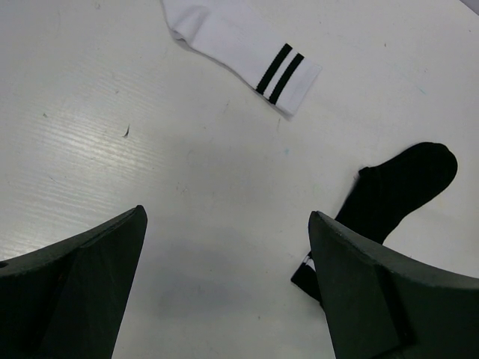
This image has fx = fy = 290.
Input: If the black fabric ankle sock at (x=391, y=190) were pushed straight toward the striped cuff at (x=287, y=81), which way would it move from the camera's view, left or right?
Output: Left
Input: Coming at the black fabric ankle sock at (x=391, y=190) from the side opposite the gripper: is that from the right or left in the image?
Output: Right
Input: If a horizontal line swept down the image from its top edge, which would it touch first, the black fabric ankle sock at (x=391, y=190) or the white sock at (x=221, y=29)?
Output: The white sock
